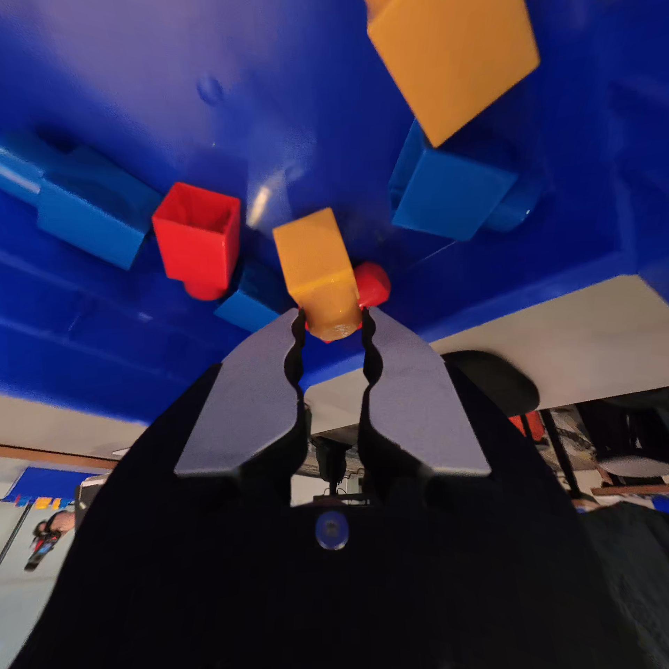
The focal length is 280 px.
- Looking at this photo, what's the depth of the orange block near column 315, row 268? Report lengths in cm. No need to be exact. Spell it out.
- twelve centimetres
- Q: distance between the point at column 93, row 234 and the orange block near column 315, row 268? Report lengths in cm. No need to be exact. Spell it out.
- eleven centimetres
- Please compute the straight-line distance between the point at column 422, row 36 and the point at column 521, row 337. Report lengths in cm. No need to be exact. Spell it out.
- twenty-four centimetres
